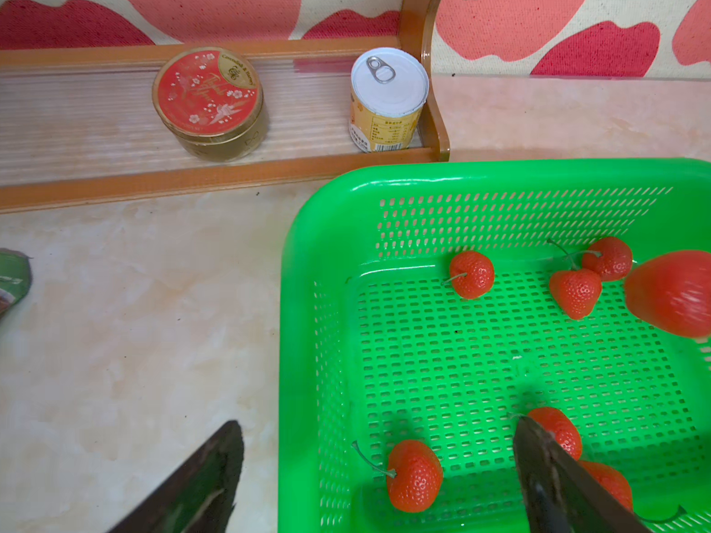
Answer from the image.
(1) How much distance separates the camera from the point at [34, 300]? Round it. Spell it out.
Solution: twenty-seven centimetres
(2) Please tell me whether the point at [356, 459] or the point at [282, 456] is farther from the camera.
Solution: the point at [356, 459]
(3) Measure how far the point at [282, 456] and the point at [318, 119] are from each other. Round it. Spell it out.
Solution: thirty-one centimetres
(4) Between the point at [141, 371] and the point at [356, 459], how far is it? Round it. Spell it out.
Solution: eighteen centimetres
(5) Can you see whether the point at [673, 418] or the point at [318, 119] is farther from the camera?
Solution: the point at [318, 119]
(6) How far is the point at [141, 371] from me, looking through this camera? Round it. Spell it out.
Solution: twenty-five centimetres
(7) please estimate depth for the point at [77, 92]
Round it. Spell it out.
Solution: thirty-five centimetres
